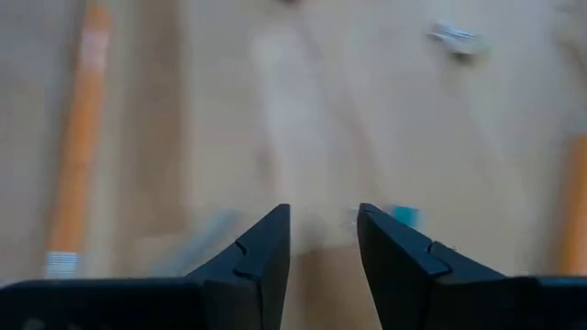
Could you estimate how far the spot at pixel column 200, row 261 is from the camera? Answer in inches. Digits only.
5.2
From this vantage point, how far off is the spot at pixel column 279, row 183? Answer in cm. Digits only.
13.6
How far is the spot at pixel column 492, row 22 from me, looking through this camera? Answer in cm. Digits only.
14.1
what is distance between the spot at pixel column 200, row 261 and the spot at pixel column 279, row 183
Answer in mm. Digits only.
49
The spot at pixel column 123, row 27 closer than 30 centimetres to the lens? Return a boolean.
True
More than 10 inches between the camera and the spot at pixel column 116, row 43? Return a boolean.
False
